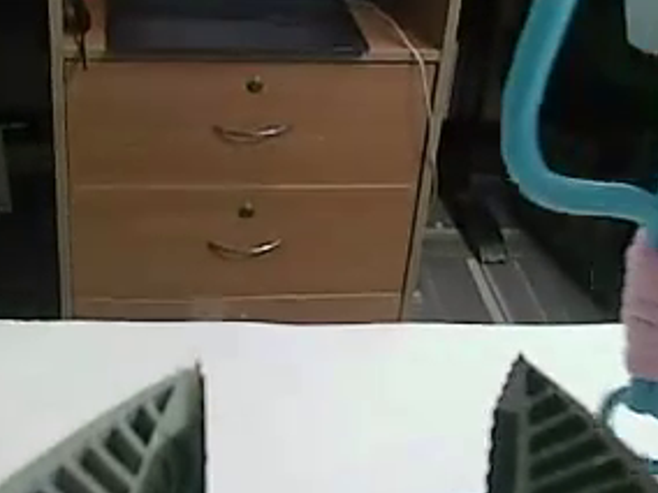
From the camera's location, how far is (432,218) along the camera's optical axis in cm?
290.2

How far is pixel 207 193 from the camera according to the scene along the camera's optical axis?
1.831m

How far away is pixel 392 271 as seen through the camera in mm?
1980

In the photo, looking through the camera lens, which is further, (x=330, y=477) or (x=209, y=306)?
(x=209, y=306)

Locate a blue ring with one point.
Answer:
[654, 433]

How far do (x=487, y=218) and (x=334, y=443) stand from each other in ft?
7.619

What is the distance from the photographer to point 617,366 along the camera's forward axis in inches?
29.64

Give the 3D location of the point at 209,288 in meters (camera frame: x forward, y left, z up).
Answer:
(1.945, 0.222, -0.078)

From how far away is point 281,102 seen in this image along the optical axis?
1.750 metres

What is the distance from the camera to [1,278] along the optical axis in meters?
2.326

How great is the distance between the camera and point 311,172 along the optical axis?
6.018 ft

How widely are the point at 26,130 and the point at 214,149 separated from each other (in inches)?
35.47

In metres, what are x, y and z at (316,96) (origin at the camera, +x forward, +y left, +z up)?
(1.751, 0.021, 0.254)

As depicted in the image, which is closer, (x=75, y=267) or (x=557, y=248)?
(x=75, y=267)

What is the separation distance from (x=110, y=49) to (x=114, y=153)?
0.196 metres

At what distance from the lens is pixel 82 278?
190.1cm

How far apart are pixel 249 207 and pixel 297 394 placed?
117.8 cm

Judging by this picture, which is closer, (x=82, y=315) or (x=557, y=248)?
(x=82, y=315)
